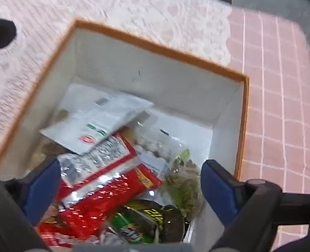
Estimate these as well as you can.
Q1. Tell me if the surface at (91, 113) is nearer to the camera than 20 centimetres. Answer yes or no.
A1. no

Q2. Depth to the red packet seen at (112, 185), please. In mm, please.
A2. Roughly 312 millimetres.

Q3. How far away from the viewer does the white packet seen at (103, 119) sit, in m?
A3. Close to 0.358 metres.

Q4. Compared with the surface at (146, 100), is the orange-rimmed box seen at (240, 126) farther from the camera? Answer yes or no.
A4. no

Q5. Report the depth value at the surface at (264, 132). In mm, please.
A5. Its depth is about 457 millimetres.

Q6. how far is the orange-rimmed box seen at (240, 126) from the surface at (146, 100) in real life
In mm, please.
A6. Looks like 134 millimetres.

